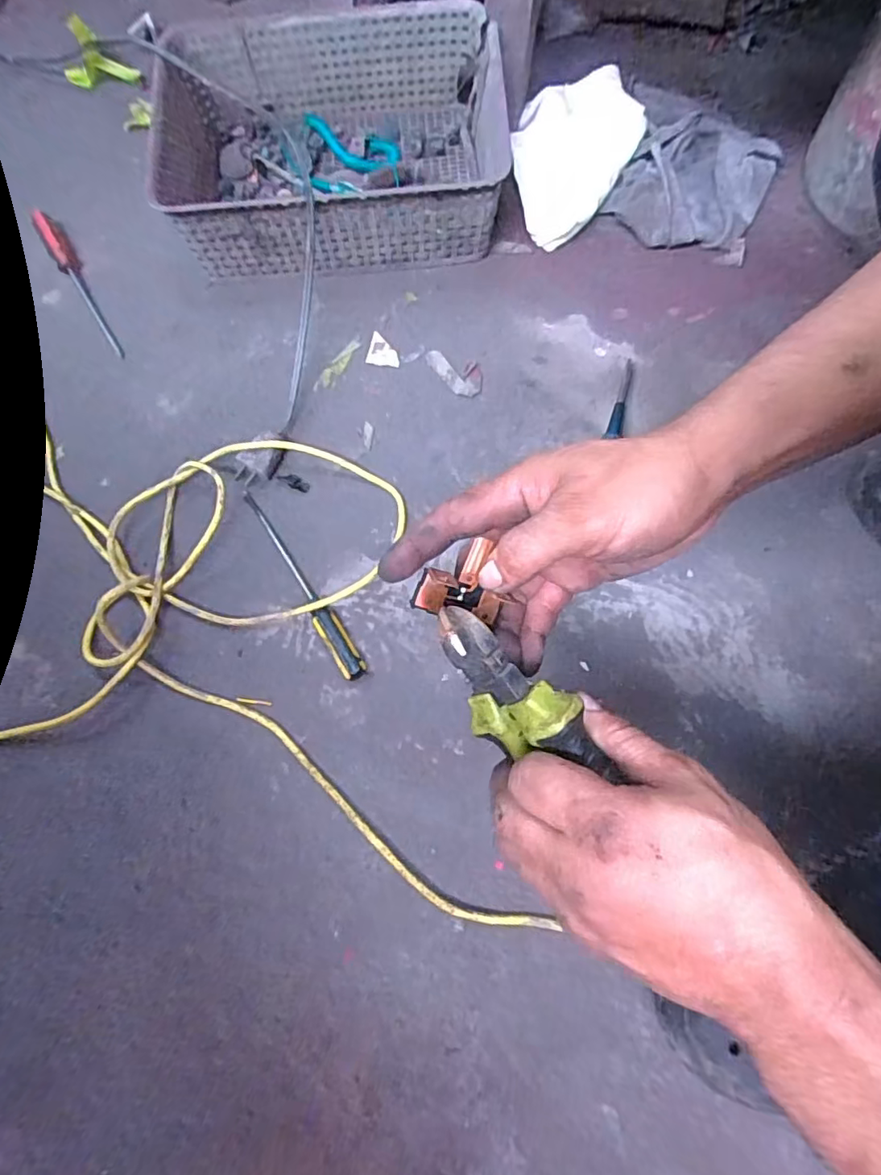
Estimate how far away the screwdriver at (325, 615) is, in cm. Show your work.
Edges: (249, 491), (359, 679)
Actual span across the view ≈ 19.4 cm
Span in the image = sqrt((359 - 249)^2 + (679 - 491)^2) = 218 px
Focal length ≈ 560 px
Distance from the camera = focal length * actual span / span in the image = 560 * 19.4 / 218 = 49.8 cm
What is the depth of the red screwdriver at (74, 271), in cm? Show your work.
Edges: (38, 210), (121, 358)
Actual span across the view ≈ 18.4 cm
Span in the image = sqrt((121 - 38)^2 + (358 - 210)^2) = 170 px
Distance from the camera = focal length * actual span / span in the image = 560 * 18.4 / 170 = 60.6 cm
